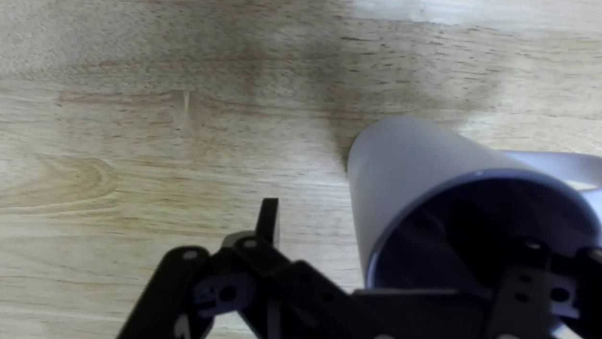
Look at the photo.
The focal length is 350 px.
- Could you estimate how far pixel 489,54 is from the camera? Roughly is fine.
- 22 cm
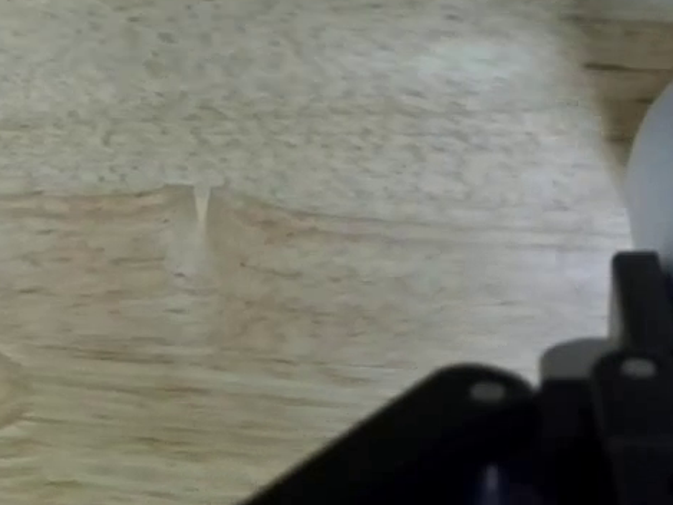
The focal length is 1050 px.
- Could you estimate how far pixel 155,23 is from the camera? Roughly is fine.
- 27 cm
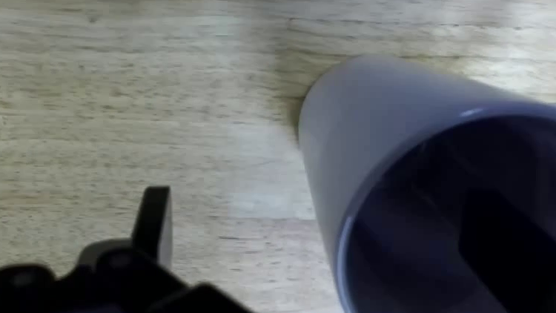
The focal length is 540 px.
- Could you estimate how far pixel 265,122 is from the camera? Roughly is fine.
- 27 cm
